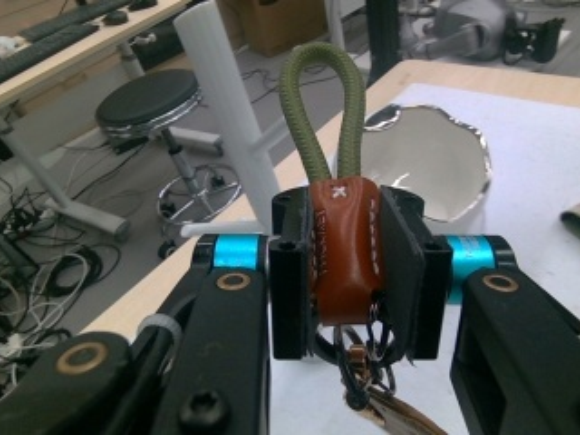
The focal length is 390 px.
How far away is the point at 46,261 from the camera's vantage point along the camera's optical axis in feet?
4.738

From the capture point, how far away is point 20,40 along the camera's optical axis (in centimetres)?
137.5

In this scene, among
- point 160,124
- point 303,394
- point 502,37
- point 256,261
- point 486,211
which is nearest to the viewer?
point 256,261

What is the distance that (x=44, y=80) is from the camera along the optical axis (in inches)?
46.34

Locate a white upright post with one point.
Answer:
[229,109]

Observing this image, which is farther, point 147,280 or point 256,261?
point 147,280

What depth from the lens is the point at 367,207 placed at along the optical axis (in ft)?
0.322

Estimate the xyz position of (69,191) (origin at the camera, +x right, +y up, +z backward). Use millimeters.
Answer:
(-970, 116, -1782)

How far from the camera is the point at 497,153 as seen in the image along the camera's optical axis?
0.457m

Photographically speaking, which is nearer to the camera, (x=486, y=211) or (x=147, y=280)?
(x=486, y=211)

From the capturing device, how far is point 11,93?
1.126 metres

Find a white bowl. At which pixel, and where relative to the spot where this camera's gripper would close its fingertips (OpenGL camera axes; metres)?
(434, 158), offset (0.121, 0.063, -0.252)

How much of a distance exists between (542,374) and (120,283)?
1374 mm

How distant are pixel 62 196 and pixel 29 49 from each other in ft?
1.805

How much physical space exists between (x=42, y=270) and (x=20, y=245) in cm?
24.0

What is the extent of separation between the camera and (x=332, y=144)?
584 millimetres

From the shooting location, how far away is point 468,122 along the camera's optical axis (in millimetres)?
515

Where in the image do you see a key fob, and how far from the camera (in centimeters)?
(343,249), 9.3 centimeters

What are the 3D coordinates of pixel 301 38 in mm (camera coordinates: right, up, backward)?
(78, 1137, -2498)

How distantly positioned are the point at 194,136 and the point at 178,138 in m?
0.100
